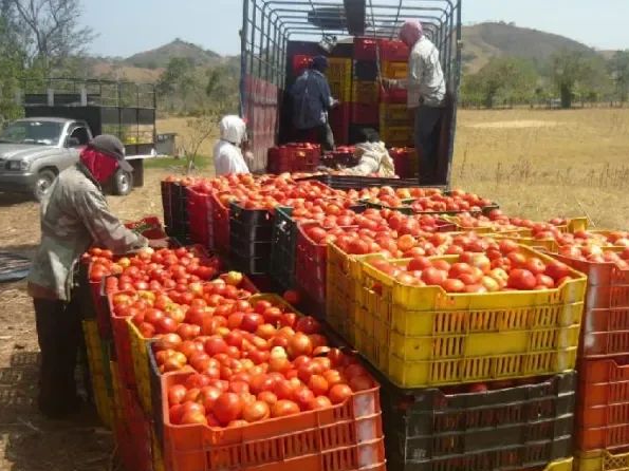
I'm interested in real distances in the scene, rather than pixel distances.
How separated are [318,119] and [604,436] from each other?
8.07 metres

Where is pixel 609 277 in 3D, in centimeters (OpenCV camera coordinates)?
(139, 20, 315)

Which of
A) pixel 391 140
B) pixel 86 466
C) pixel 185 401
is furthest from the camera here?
pixel 391 140

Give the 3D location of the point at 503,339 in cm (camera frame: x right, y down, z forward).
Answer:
(82, 45, 293)

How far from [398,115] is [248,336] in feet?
27.2

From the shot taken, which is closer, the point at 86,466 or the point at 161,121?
the point at 86,466

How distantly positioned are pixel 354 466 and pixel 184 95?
7262 cm

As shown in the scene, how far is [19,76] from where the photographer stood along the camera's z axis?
25.5 m

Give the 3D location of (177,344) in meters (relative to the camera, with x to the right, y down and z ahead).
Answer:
(-0.71, 0.56, 3.61)

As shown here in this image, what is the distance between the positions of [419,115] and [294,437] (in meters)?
7.14

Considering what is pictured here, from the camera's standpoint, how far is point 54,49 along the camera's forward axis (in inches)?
1589

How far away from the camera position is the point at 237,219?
519 centimetres

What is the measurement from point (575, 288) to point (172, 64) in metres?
80.6

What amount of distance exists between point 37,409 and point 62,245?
1.48 meters

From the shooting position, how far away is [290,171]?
32.6ft

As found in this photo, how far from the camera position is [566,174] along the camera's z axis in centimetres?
2142

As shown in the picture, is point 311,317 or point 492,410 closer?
point 492,410

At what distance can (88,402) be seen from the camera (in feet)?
19.8

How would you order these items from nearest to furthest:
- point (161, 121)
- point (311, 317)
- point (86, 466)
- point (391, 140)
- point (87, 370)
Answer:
point (311, 317) < point (86, 466) < point (87, 370) < point (391, 140) < point (161, 121)

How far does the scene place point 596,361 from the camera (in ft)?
10.3

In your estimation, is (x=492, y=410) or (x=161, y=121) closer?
(x=492, y=410)

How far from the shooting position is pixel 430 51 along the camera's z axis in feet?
28.9

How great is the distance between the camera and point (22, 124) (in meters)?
17.9
